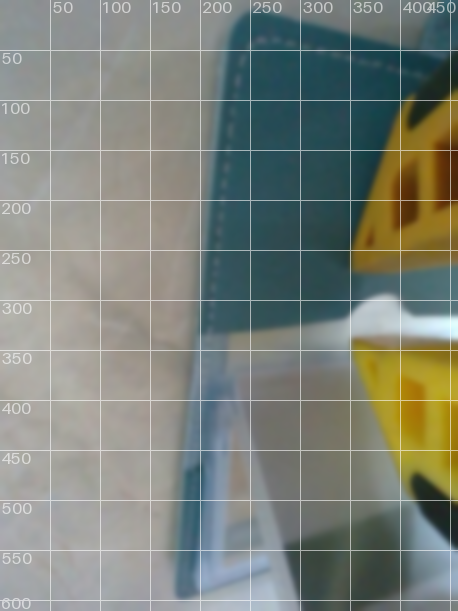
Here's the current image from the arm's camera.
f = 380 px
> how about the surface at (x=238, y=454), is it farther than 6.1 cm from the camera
yes
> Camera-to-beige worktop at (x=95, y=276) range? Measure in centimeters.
approx. 7.2 cm
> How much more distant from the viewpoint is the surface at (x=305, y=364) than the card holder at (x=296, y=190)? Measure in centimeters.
approx. 2.3 cm
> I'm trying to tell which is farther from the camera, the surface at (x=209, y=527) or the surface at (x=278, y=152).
the surface at (x=209, y=527)
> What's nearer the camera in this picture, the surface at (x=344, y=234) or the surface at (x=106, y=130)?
the surface at (x=106, y=130)
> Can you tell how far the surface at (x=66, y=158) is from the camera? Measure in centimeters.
approx. 6.1 cm
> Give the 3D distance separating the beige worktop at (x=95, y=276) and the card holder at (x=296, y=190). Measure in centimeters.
approx. 4.3 cm
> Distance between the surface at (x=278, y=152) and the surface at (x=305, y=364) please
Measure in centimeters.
approx. 5.3 cm
